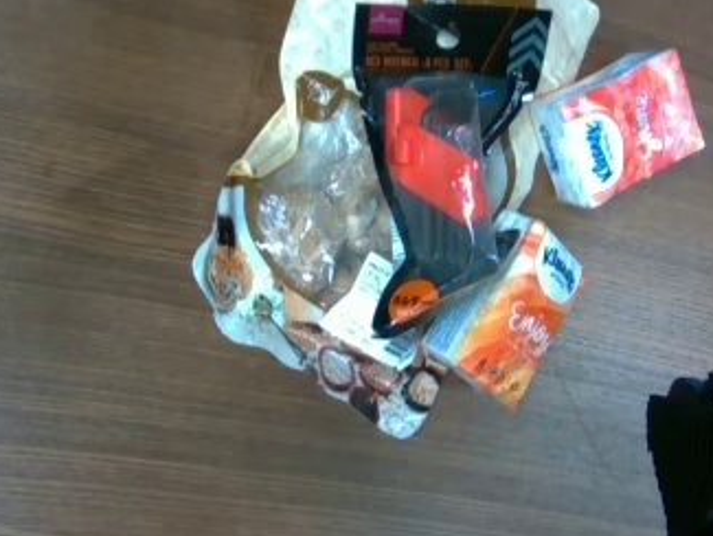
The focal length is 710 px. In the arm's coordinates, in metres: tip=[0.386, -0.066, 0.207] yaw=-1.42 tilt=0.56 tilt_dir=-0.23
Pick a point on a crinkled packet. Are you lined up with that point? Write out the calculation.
Crinkled packet: pixel (295, 253)
Spot straight below the gripper: (184, 277)
Gap right in the picture ≈ 0.042 m
Gap up in the picture ≈ 0.011 m
Picture right, in the arm's axes = (cos(yaw), sin(yaw)) = (cos(-1.42), sin(-1.42)) = (0.150, -0.989)
Picture up, in the arm's axes = (-sin(yaw), cos(yaw)) = (0.989, 0.150)
Move = gap right × picture right + gap up × picture up = 0.042 × (0.150, -0.989) + 0.011 × (0.989, 0.150) = (0.017, -0.040) m
Goal = tip + move = (0.386, -0.066) + (0.017, -0.040) = (0.403, -0.106) m
Distance to move = √(0.017² + (-0.040)²) = 0.043 m
Lined up (within 0.02 m)? 0.043 ≥ 0.02, so no
